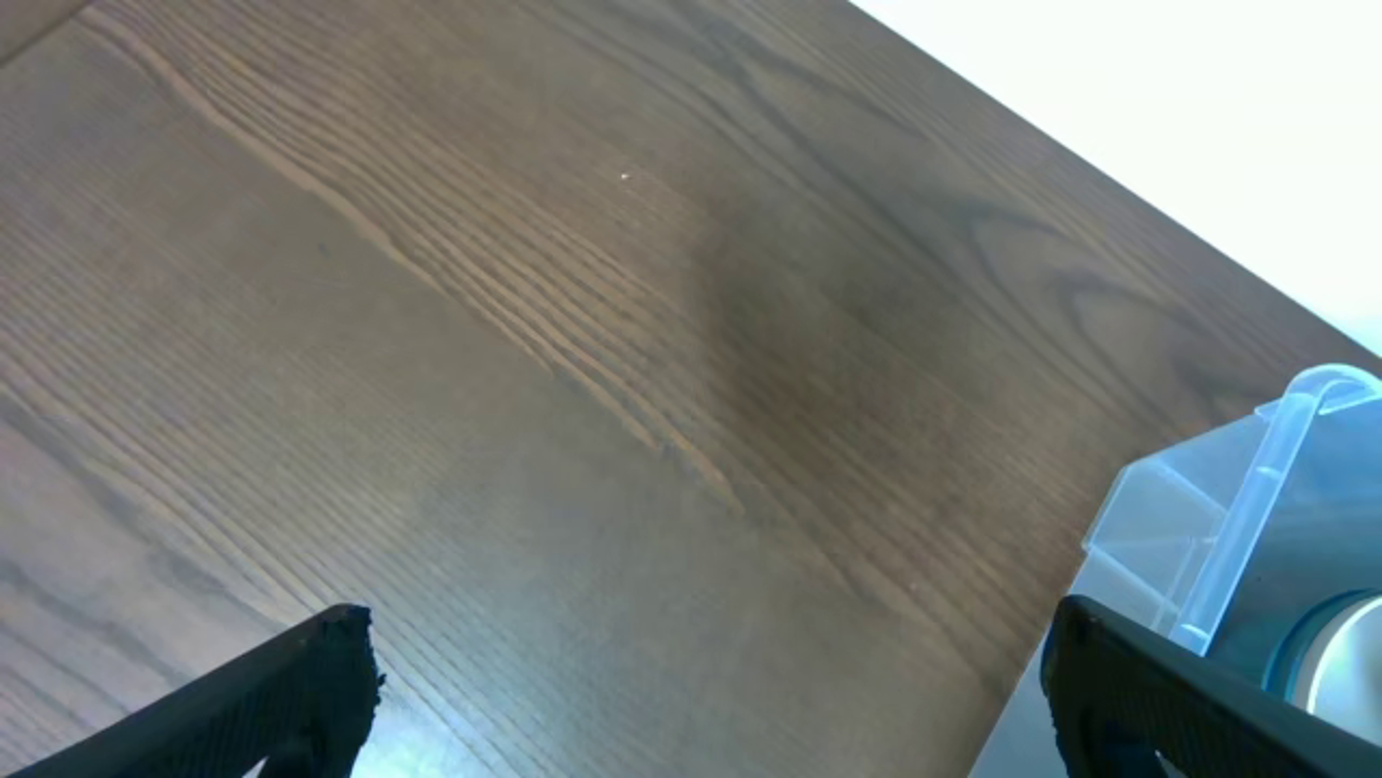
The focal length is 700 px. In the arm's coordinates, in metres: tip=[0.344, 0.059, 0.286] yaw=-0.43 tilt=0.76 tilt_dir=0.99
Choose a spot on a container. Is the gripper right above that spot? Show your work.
Container: at (1236, 537)
Spot straight below the gripper: (609, 610)
Gap right in the picture ≈ 0.246 m
Gap up in the picture ≈ 0.032 m
Picture right, in the arm's axes = (cos(yaw), sin(yaw)) = (cos(-0.43), sin(-0.43)) = (0.909, -0.417)
Picture up, in the arm's axes = (-sin(yaw), cos(yaw)) = (0.417, 0.909)
Move = gap right * picture right + gap up * picture up = 0.246 * (0.909, -0.417) + 0.032 * (0.417, 0.909) = (0.237, -0.073) m
Target = tip + move = (0.344, 0.059) + (0.237, -0.073) = (0.581, -0.014) m
Length of the move = sqrt(0.237^2 + (-0.073)^2) = 0.248 m
Lined up (within 0.02 m)? 0.248 >= 0.02, so no
